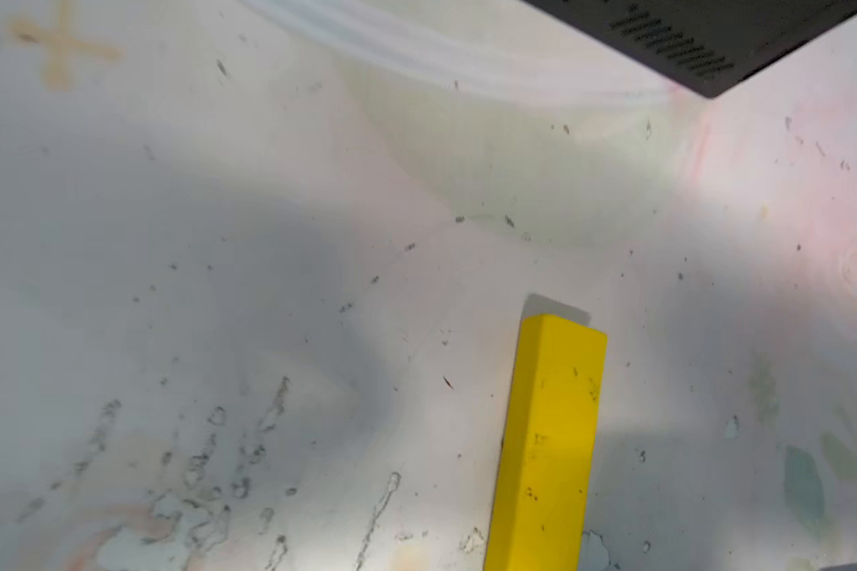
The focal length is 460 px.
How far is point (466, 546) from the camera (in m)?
0.159
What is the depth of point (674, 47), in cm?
18.8
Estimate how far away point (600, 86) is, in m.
0.191
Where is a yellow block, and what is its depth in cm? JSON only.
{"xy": [540, 500], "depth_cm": 15.6}
